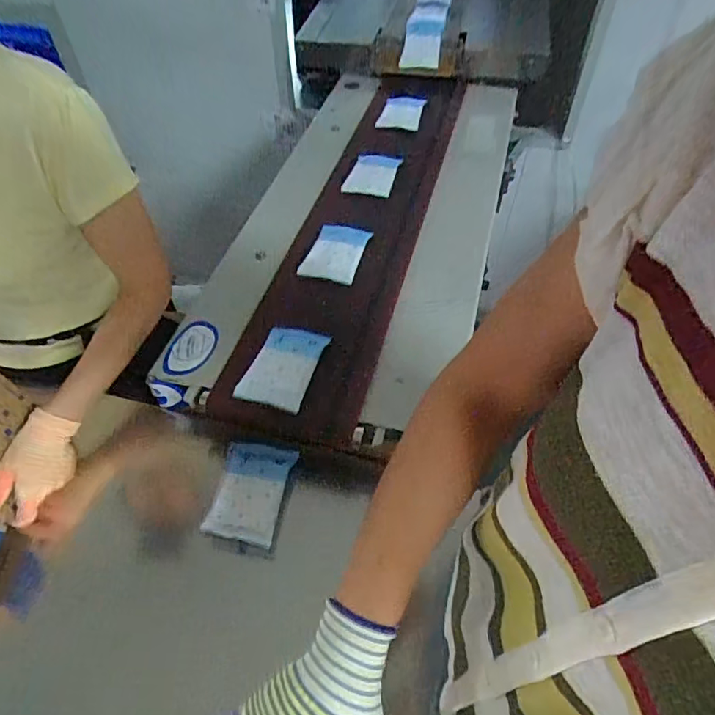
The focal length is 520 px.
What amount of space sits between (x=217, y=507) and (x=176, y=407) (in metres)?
0.197

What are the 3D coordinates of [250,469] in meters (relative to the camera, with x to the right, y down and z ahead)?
(-0.142, 0.149, 0.682)

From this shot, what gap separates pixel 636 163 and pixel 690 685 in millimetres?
221

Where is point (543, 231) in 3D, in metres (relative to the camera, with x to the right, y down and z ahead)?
(0.591, -0.402, 1.709)

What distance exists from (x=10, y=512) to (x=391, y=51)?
1.291m

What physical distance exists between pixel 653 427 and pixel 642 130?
13.8 centimetres

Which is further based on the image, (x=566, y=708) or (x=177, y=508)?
(x=177, y=508)

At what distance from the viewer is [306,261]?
0.835 meters

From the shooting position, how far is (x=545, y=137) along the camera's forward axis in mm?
1403

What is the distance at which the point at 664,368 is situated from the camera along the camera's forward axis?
226mm

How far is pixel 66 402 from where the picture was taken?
0.798 m

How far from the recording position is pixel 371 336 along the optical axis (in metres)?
0.913

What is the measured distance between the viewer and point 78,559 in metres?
0.866

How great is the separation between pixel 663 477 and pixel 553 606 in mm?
113

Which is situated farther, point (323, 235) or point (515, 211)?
point (515, 211)

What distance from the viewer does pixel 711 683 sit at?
201 mm

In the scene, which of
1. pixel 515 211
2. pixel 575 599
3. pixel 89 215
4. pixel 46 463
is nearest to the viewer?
pixel 575 599

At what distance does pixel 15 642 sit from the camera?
0.774 m

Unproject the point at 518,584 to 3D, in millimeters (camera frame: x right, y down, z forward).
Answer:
(101, 143, 328)

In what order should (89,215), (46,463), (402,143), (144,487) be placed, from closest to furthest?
(89,215), (46,463), (144,487), (402,143)

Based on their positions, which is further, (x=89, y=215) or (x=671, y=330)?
(x=89, y=215)

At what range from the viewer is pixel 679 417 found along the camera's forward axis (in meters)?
0.216

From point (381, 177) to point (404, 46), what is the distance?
0.583m
